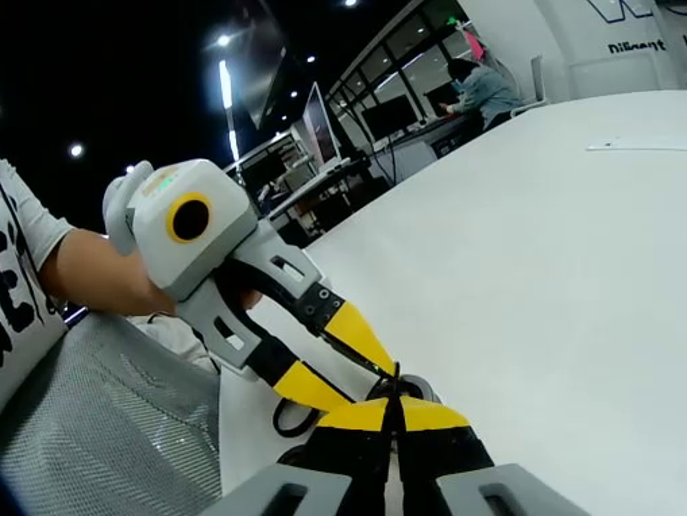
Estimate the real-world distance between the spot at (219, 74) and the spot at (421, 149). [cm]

238.9 centimeters

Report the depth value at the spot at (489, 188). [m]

0.351 meters

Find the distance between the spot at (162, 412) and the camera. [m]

0.217 meters

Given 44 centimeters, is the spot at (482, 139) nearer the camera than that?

no

